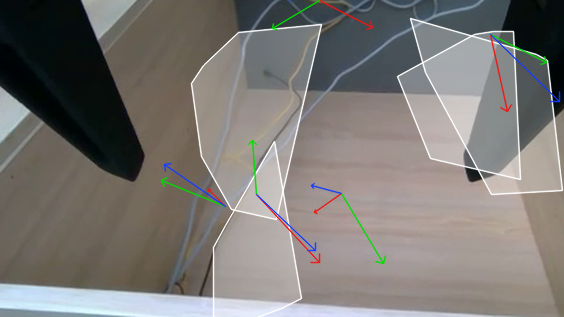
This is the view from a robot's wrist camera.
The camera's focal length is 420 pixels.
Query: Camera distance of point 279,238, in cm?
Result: 96.3
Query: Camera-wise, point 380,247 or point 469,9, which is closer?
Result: point 380,247
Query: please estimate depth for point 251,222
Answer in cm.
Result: 100.2
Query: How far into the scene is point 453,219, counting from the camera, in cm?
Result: 96.1
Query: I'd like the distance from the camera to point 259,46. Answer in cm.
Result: 126.8
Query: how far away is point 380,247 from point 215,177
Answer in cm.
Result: 43.5
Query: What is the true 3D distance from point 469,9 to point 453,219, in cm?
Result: 56.1
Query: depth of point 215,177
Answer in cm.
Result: 109.9
